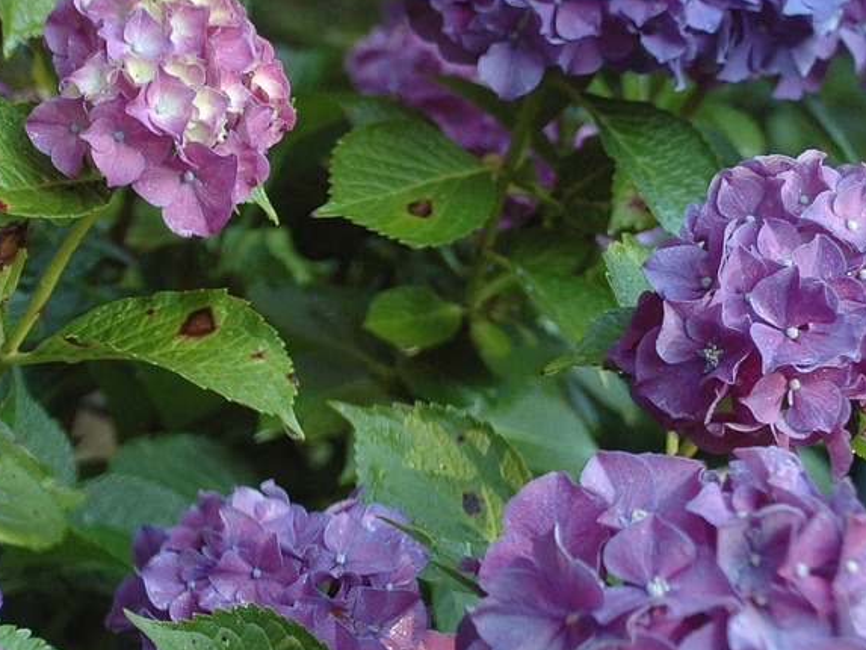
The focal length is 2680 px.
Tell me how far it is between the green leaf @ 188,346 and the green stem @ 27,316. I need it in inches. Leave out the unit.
2.6
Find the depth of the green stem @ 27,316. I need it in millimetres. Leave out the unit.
1059
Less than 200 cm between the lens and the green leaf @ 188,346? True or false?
true
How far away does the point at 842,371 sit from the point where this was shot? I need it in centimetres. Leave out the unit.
101.1
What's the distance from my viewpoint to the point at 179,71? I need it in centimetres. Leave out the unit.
100.7
